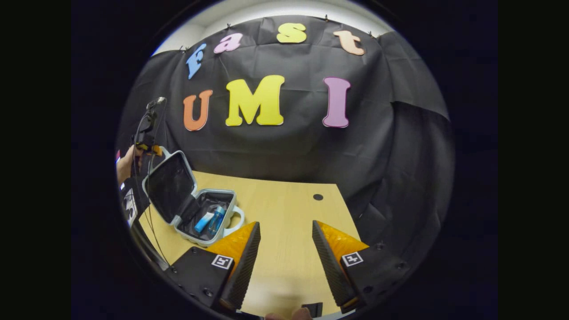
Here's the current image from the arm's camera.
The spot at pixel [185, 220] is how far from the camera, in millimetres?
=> Roughly 464 mm.
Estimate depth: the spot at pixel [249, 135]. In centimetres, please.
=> Estimated at 82.0 cm.
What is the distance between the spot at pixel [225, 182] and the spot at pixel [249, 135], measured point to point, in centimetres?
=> It comes to 36.3 cm.
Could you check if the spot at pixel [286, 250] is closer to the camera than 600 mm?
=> Yes
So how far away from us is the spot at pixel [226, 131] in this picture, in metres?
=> Looks like 0.829 m.
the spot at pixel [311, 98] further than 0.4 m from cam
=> Yes
